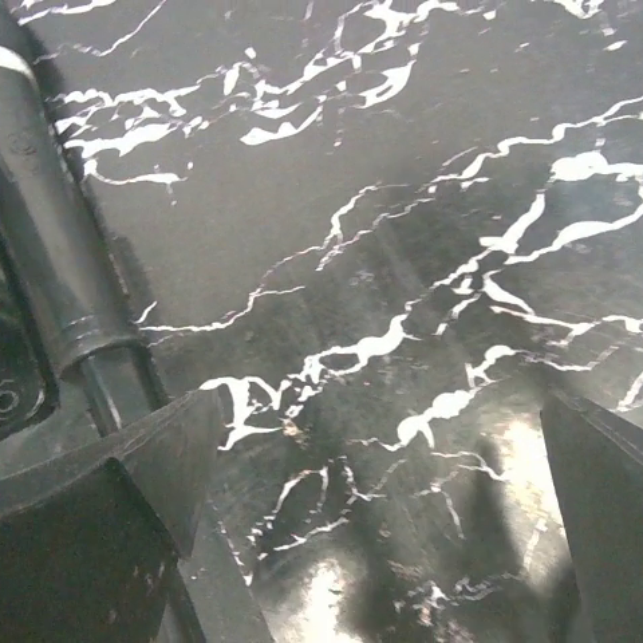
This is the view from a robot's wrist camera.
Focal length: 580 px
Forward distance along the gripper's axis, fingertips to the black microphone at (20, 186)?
103 mm
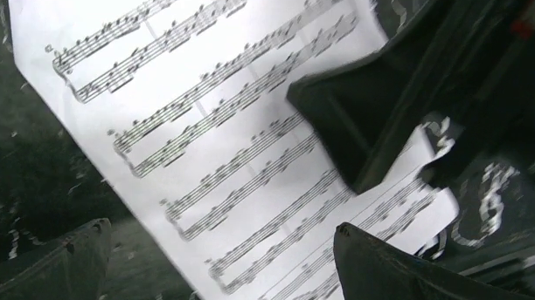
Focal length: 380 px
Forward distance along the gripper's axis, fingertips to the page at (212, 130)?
94 mm
